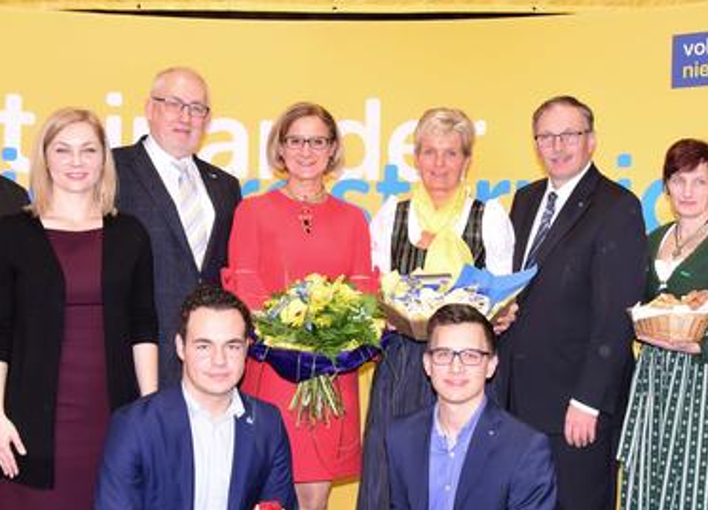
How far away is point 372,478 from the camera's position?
372 centimetres

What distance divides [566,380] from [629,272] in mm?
392

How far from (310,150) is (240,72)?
133cm

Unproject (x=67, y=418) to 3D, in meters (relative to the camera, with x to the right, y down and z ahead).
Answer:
(-0.77, 0.44, 3.26)

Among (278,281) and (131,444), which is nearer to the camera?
(131,444)

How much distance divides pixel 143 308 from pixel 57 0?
8.56ft

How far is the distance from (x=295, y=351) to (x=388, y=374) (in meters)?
0.39

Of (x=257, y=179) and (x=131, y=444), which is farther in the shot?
(x=257, y=179)

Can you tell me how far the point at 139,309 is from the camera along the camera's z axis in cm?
340

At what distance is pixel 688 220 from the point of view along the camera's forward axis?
3.71 metres

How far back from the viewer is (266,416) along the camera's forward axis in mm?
3261

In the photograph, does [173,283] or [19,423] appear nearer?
[19,423]

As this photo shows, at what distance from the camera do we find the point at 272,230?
12.9 feet

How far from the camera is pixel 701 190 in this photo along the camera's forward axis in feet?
11.9

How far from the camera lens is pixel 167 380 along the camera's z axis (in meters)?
3.98

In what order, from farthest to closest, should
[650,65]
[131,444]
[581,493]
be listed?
[650,65] > [581,493] > [131,444]

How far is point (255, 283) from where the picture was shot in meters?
3.86

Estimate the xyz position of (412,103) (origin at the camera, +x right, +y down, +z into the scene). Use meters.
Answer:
(0.25, -0.64, 5.15)

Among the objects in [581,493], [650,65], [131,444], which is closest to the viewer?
[131,444]

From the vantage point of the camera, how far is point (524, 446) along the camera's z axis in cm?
310

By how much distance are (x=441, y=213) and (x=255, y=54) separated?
5.25ft

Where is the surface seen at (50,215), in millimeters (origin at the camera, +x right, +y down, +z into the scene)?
(-835, -109, 3360)

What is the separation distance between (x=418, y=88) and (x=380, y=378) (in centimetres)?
170
